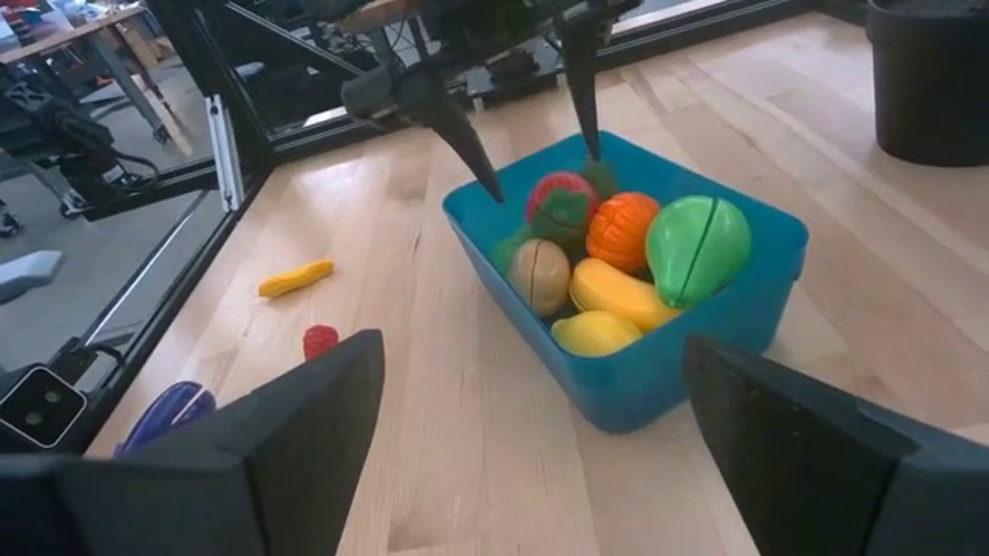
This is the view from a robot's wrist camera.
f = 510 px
Would a sideways shift to the camera's right take the gripper away from or toward the red strawberry near (320, 332)? away from
Because of the red strawberry near (320, 332), which side of the frame is the risky lane, right or left? left
